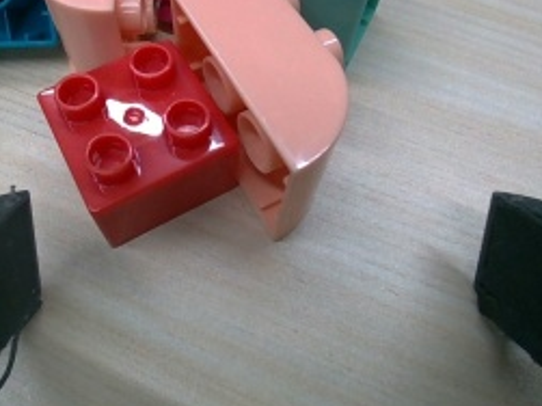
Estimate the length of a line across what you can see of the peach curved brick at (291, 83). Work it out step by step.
Physical size ≈ 2.3 cm
Opposite edges: (227, 112), (339, 62)
Apparent size = √((339 − 227)² + (112 − 62)²) = 123 px
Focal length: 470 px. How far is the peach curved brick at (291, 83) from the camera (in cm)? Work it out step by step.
Distance = focal length × physical size ÷ apparent size = 470 × 2.3 ÷ 123 = 8.8 cm
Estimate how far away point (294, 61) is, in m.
0.085
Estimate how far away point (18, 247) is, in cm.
7.6
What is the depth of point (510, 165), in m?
0.111
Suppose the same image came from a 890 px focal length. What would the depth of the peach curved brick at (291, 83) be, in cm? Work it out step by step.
Distance = focal length × physical size ÷ apparent size = 890 × 2.3 ÷ 123 = 16.6 cm
